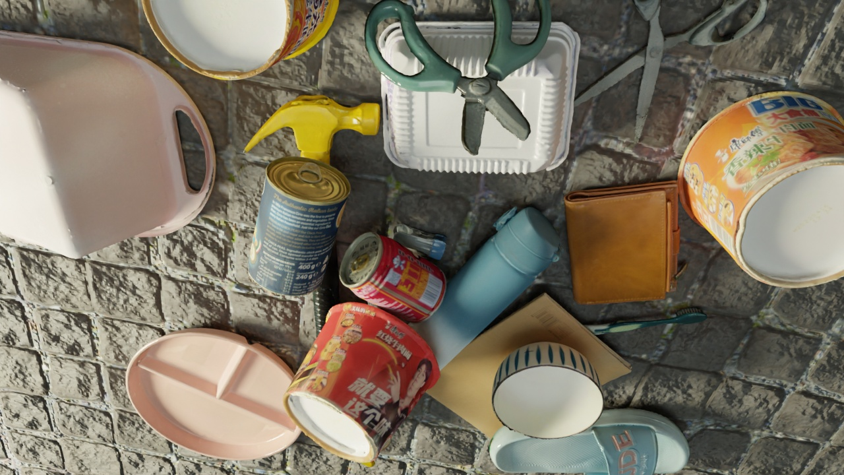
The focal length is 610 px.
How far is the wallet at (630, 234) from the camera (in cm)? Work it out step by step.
Edge pixels: (622, 186), (622, 303)
True size parallel to the image plane ≈ 11.7 cm
Size in pixels = 303 - 186 = 117 px
Distance from the camera = focal length · true size / size in pixels = 610 · 11.7 / 117 = 61.0 cm
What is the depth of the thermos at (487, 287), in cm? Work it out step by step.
Edge pixels: (423, 338), (548, 220)
True size parallel to the image plane ≈ 18.1 cm
Size in pixels = √((548 - 423)² + (338 - 220)²) = 172 px
Distance from the camera = focal length · true size / size in pixels = 610 · 18.1 / 172 = 64.2 cm
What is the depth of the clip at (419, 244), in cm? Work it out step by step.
Edge pixels: (393, 234), (445, 249)
True size parallel to the image plane ≈ 5.6 cm
Size in pixels = √((445 - 393)² + (249 - 234)²) = 54 px
Distance from the camera = focal length · true size / size in pixels = 610 · 5.6 / 54 = 63.3 cm
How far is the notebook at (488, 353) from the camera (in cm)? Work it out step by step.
Edge pixels: (428, 393), (630, 367)
True size parallel to the image plane ≈ 24.1 cm
Size in pixels = √((630 - 428)² + (393 - 367)²) = 204 px
Distance from the camera = focal length · true size / size in pixels = 610 · 24.1 / 204 = 72.1 cm
